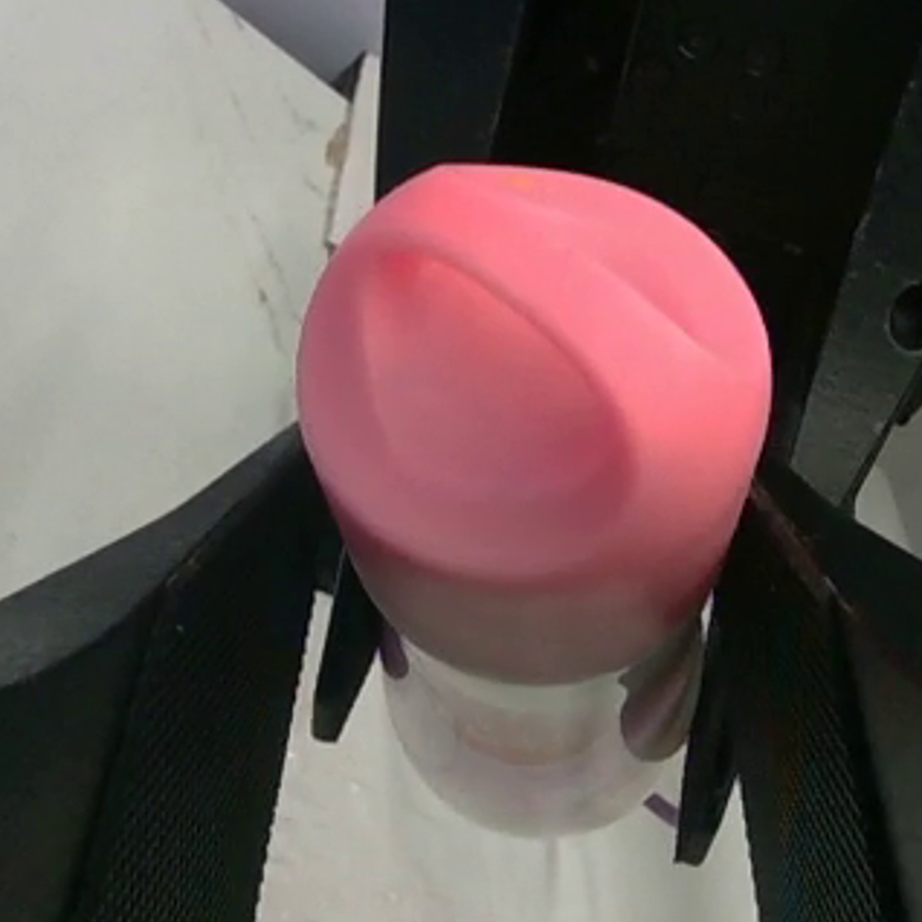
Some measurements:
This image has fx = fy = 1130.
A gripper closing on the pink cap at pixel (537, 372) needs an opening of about 4.3 cm.
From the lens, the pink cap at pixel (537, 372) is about 9.6 cm away.
